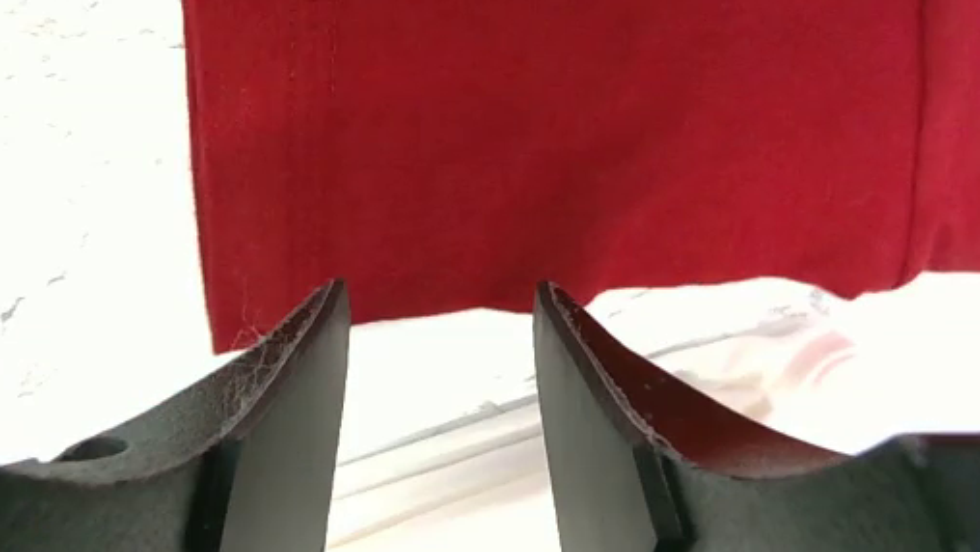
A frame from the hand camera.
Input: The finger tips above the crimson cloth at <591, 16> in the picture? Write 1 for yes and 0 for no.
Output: 0.
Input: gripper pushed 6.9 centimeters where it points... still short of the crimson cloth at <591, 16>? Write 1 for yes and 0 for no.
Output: 0
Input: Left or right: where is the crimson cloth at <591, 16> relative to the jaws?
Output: Confirmed: right.
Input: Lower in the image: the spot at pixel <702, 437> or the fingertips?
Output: In the image, the spot at pixel <702, 437> appears lower than the fingertips.
